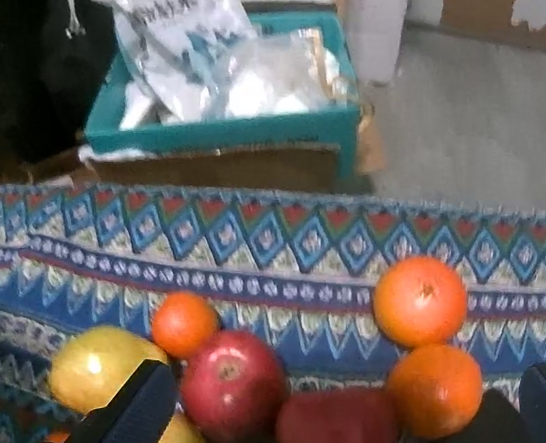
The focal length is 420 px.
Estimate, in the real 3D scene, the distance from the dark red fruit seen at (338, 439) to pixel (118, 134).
43.3cm
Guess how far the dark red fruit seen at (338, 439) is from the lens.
20.1cm
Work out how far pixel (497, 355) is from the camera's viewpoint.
27.7cm
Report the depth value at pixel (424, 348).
24.9cm
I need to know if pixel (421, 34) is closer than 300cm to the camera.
yep
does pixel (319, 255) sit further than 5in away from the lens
yep
